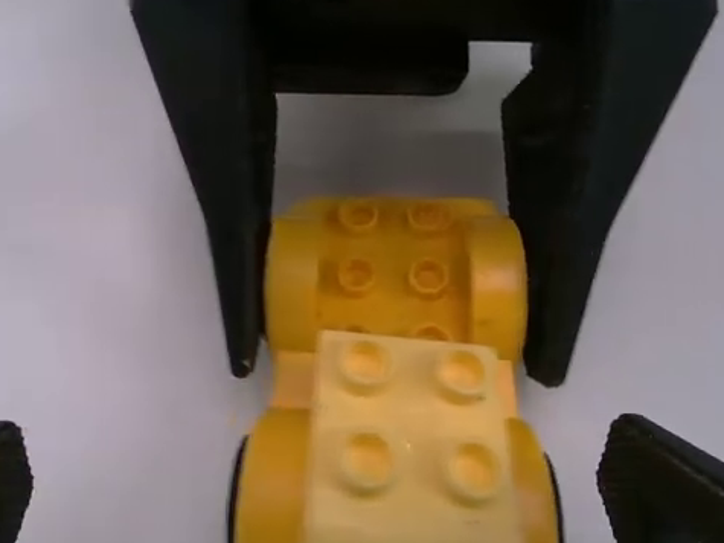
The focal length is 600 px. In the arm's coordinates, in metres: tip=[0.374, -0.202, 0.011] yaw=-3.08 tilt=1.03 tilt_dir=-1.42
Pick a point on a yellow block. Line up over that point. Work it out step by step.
Yellow block: at (413, 537)
Where the gripper would land: (319, 456)
Gap right in the image: about 0.014 m
Gap up in the image: about -0.012 m
Image right, in the arm's axes = (cos(yaw), sin(yaw)) = (cos(-3.08), sin(-3.08)) = (-0.998, -0.062)
Image up, in the arm's axes = (-sin(yaw), cos(yaw)) = (0.062, -0.998)
Move = gap right * image right + gap up * image up = 0.014 * (-0.998, -0.062) + (-0.012) * (0.062, -0.998) = (-0.015, 0.011) m
New position = tip + move = (0.374, -0.202) + (-0.015, 0.011) = (0.359, -0.191) m
Distance to move = sqrt((-0.015)^2 + 0.011^2) = 0.019 m
Already lined up (within 0.02 m)? 0.019 < 0.02, so yes
